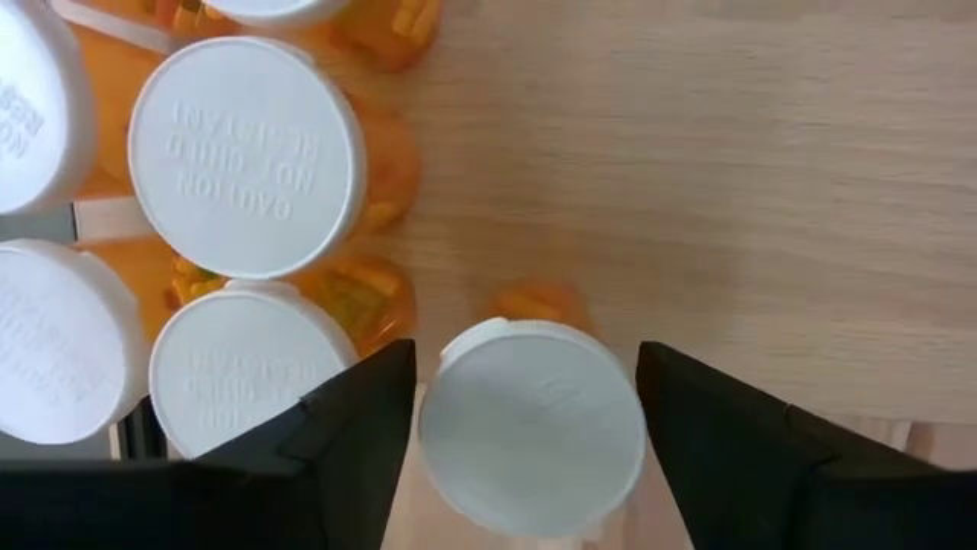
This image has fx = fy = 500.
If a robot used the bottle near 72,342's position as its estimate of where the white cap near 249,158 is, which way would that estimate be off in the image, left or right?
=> left
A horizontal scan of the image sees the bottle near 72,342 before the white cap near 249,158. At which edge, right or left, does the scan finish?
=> right
